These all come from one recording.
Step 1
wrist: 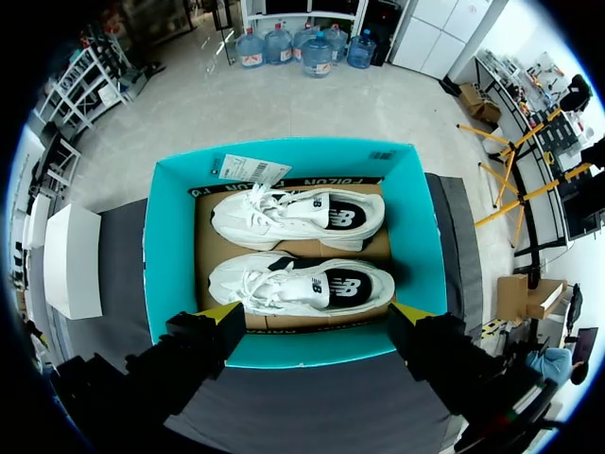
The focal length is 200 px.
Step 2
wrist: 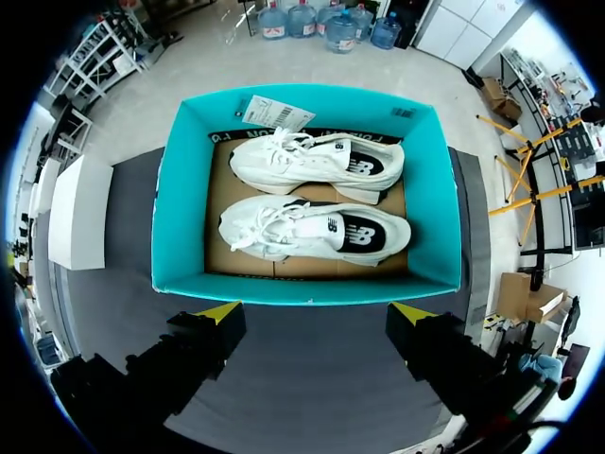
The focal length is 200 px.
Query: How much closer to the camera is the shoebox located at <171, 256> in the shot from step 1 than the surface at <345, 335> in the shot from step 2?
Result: 9 cm
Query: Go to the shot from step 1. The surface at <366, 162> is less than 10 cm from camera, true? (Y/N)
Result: N
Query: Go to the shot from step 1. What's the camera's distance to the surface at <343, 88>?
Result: approx. 147 cm
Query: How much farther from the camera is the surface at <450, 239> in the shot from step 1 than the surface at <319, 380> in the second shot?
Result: 7 cm
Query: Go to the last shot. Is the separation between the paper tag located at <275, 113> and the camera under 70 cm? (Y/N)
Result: Y
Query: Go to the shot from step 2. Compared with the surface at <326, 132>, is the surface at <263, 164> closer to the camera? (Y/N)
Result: Y
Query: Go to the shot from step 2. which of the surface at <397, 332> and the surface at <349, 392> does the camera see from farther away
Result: the surface at <349, 392>
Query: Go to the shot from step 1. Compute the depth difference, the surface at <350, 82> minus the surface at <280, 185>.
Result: approx. 114 cm
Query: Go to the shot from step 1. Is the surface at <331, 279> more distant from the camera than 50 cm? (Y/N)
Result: N
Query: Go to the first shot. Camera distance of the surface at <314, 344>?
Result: approx. 25 cm
